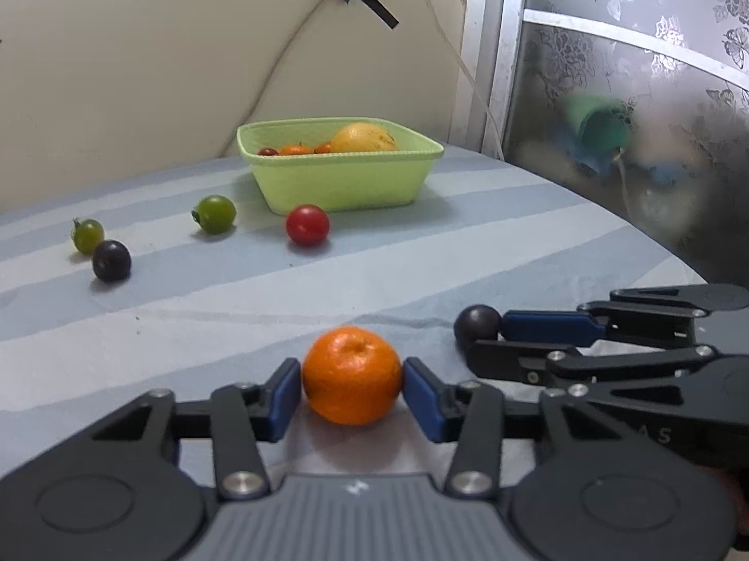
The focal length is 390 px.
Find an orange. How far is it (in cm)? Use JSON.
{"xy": [351, 375], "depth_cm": 13.3}
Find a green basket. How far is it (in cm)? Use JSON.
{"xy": [340, 180], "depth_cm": 29.7}
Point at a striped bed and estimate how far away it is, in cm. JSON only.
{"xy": [192, 336], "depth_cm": 18.8}
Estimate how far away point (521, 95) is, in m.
0.581
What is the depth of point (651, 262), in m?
0.291
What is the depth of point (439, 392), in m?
0.109
